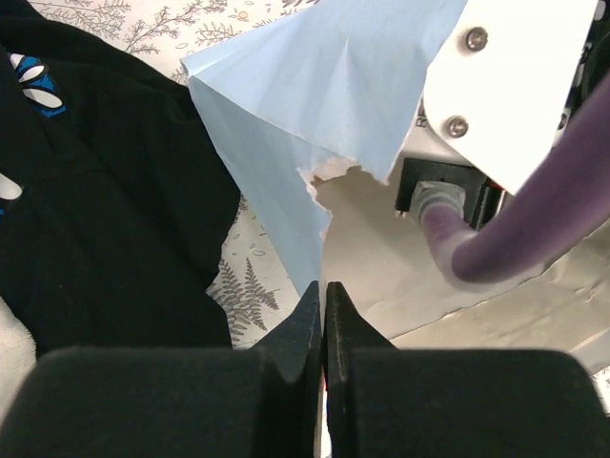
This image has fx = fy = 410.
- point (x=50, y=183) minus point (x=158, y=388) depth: 26.1 cm
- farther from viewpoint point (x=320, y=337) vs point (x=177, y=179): point (x=177, y=179)
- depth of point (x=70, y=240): 29.8 cm
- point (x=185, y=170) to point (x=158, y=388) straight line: 30.5 cm
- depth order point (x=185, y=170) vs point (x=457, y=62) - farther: point (x=185, y=170)
